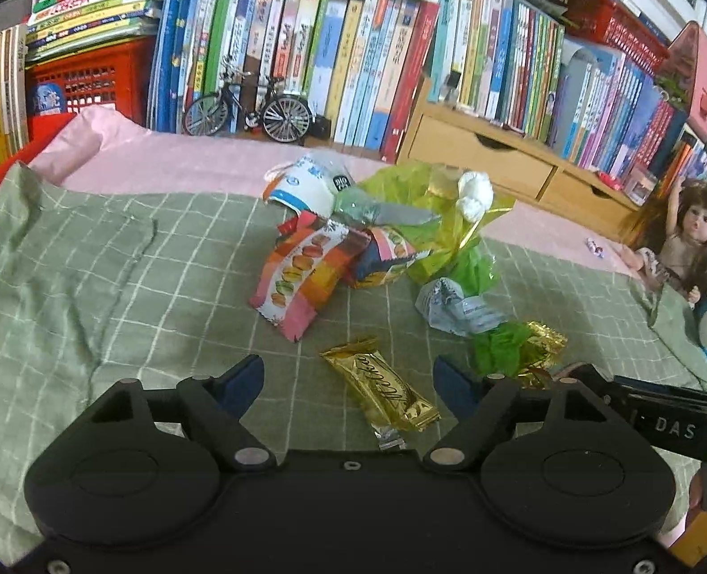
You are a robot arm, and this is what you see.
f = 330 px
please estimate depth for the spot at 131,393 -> 7.6 centimeters
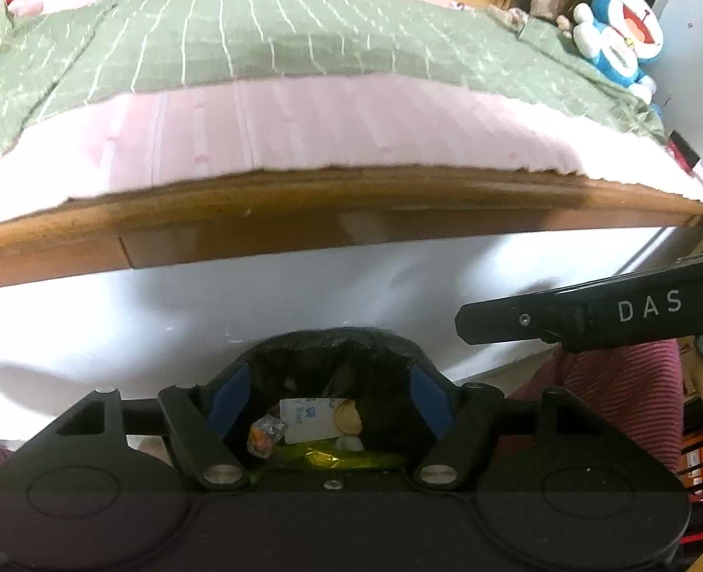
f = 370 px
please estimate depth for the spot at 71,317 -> 22.5 centimeters
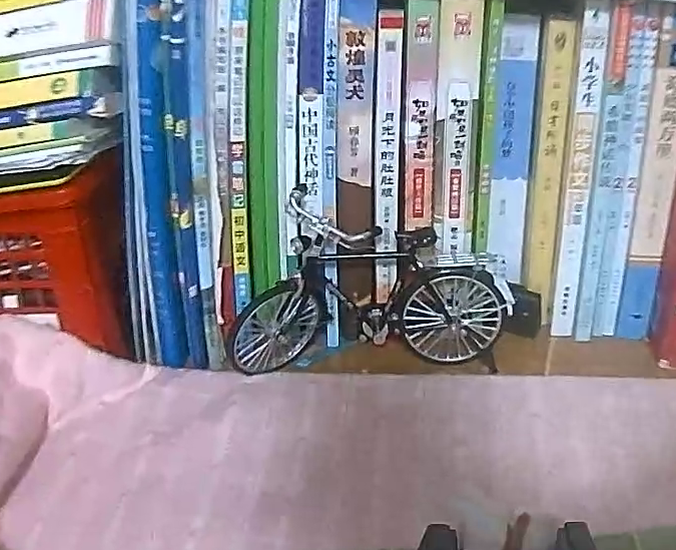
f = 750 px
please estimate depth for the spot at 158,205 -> 42.6 centimeters
